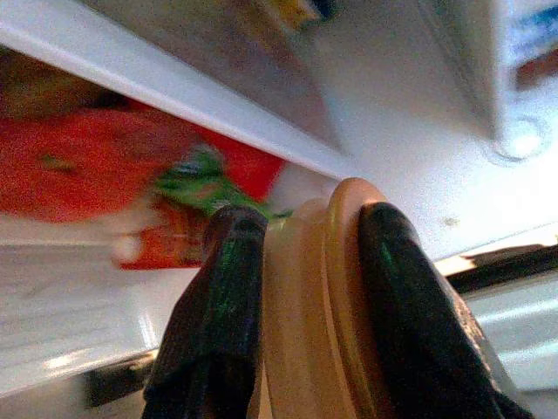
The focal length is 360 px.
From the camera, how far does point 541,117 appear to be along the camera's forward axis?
36.2 cm

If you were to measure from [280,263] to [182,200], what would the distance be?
0.998 ft

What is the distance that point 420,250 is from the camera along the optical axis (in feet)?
0.231

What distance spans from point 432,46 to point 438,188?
166 millimetres

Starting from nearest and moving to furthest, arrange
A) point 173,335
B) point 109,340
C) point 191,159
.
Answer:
point 173,335 → point 191,159 → point 109,340

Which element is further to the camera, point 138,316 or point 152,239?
point 138,316

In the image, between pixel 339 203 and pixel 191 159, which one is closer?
pixel 339 203

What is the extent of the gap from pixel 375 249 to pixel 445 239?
1.271 feet

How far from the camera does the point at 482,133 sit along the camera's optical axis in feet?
1.273

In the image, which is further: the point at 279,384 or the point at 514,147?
the point at 514,147

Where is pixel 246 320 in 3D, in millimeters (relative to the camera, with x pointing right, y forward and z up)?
(-6, 60, -19)

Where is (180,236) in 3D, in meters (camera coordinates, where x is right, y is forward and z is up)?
(-0.117, 0.406, -0.032)

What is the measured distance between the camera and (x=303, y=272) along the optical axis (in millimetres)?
77

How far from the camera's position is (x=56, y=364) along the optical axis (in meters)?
0.550

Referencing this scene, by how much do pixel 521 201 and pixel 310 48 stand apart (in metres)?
0.323

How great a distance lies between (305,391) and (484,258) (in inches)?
15.94

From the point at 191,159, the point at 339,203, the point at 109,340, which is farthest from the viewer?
the point at 109,340

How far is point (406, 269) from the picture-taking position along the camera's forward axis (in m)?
0.064

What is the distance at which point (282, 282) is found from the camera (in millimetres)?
78

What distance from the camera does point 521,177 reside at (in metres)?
0.376

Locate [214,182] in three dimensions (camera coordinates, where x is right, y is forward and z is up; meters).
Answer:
(-0.072, 0.375, 0.028)

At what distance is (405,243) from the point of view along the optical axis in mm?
70
